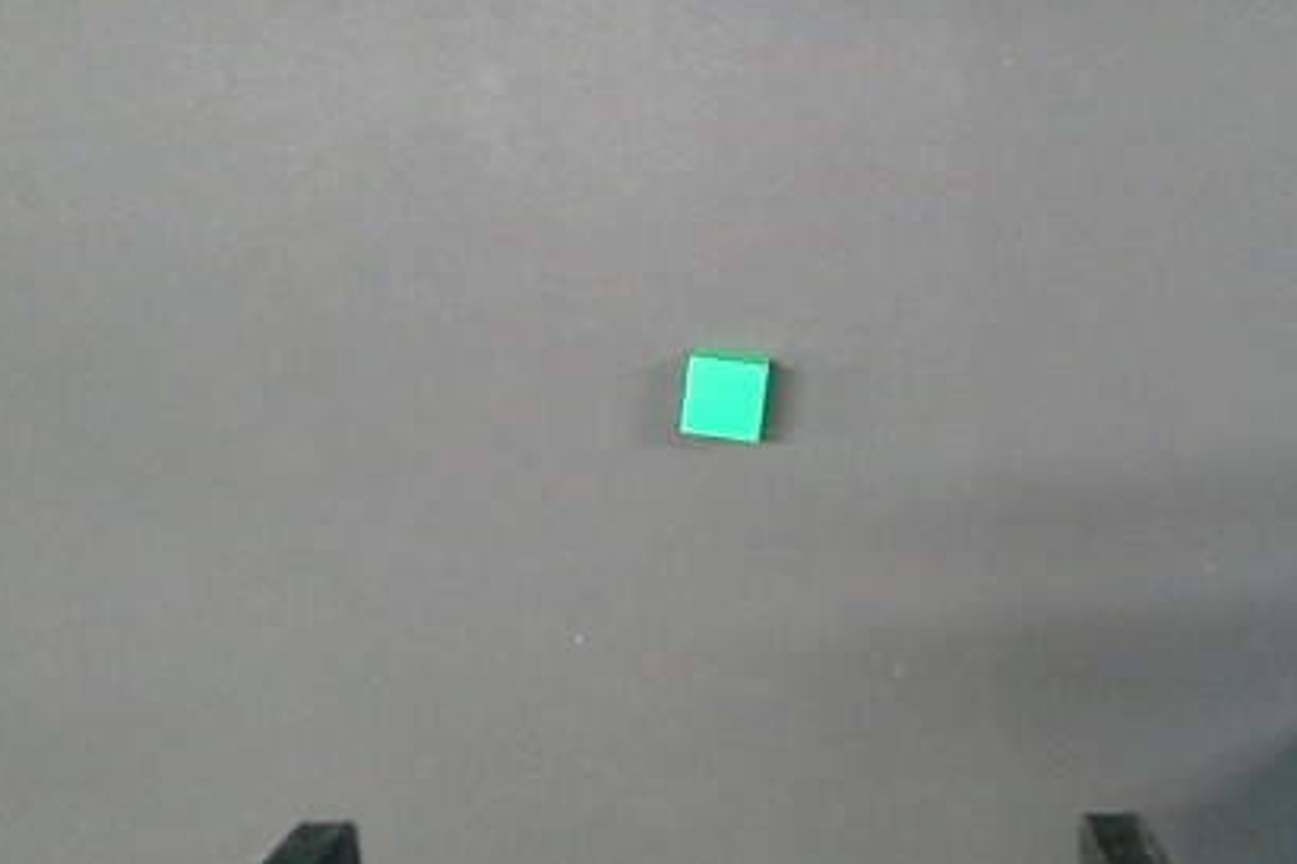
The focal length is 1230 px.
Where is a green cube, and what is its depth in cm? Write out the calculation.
Pixel: (726, 384)
Edges: (720, 439), (731, 351)
Apparent span = sqrt((731 - 720)^2 + (439 - 351)^2) = 89 px
Actual span: about 4.0 cm
Depth = focal length * actual span / apparent span = 1230 * 4.0 / 89 = 55.3 cm
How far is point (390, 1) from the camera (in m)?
0.549
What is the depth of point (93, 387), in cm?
58.6
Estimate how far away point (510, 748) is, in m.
0.618
